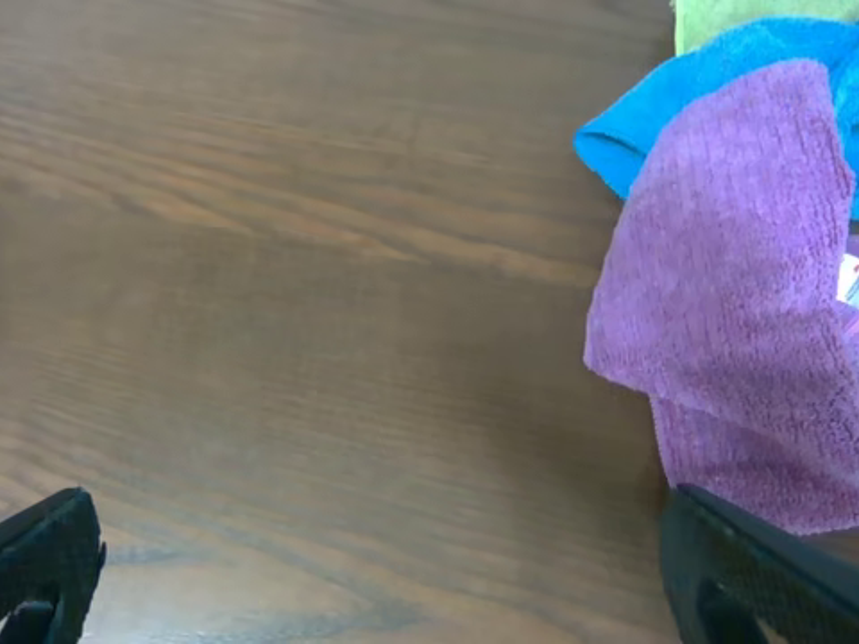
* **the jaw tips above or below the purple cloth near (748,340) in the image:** Below
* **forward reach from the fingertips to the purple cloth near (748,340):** 0.164 m
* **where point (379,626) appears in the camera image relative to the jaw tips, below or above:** Below
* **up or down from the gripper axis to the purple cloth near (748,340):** Down
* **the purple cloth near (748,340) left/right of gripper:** Right
